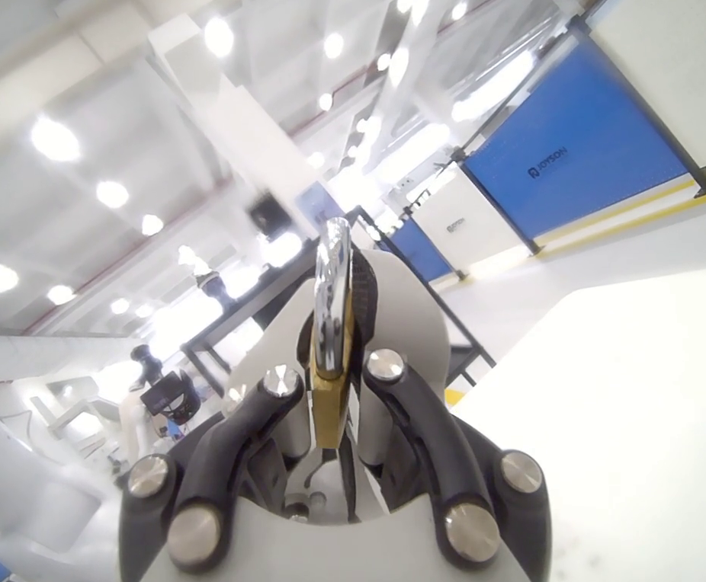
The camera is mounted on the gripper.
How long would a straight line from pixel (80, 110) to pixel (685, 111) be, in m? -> 3.47 meters.
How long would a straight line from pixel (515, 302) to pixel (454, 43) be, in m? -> 3.22 meters.
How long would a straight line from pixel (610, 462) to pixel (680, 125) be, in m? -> 2.32 meters.
